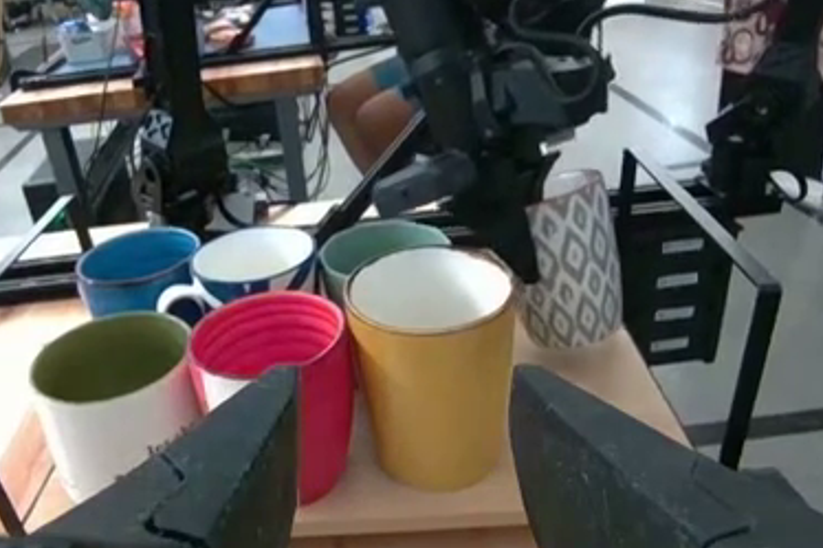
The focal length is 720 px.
If the grey-patterned mug seen at column 573, row 313 slid sideways at a constant speed, which way, left or right, would get it out of the photo later?
Left
Would moving the grey-patterned mug seen at column 573, row 313 rightward in the camera view bring it horizontally closer to the blue mug seen at column 108, row 287?
No
